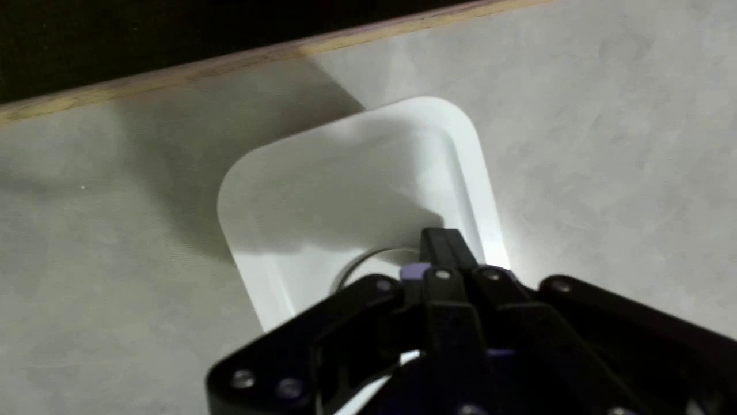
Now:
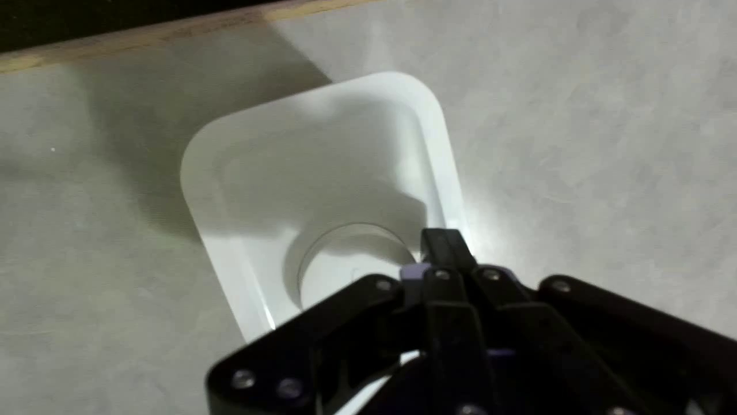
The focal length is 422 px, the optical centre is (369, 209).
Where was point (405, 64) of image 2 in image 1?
[426, 96]
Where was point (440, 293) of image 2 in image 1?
on the gripper
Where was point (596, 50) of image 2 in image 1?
[620, 76]
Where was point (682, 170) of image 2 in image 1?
[712, 194]
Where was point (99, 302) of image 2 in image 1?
[125, 335]
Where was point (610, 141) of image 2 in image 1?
[635, 167]
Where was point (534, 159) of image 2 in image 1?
[557, 186]
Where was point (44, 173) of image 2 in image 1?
[73, 209]
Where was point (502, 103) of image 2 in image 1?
[525, 131]
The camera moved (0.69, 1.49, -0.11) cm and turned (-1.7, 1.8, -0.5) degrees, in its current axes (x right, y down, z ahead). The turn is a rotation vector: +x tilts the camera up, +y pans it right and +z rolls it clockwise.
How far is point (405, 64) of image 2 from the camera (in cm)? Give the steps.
Same point in image 1: (426, 96)
Lens distortion: small
Corrected for the turn = (426, 96) rotated by (1.7, -1.8, 0.5) degrees = (414, 83)
Shift in y = 83 - 64 = 19 px
Pixels from centre = 83 - 209 = -126 px
Depth = (focal length * move down - pixels from centre * move ahead) / shift = (422 * 1.49 - (-126) * (-0.11)) / 19 = (628.78 - 13.86) / 19 = 614.92 / 19 = 32.4 cm
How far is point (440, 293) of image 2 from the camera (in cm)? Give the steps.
Same point in image 1: it moves with the camera, so can't triangulate
Depth by eye ≈ 11.7 cm
